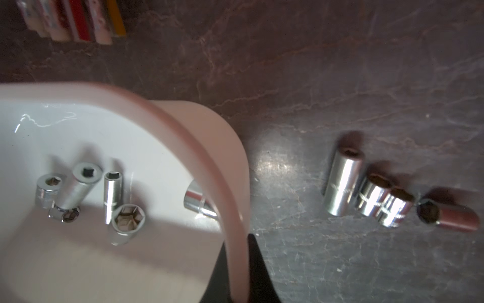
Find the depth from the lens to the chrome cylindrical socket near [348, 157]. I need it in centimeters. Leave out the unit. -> 11.0
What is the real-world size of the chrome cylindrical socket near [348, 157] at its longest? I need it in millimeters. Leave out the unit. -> 49
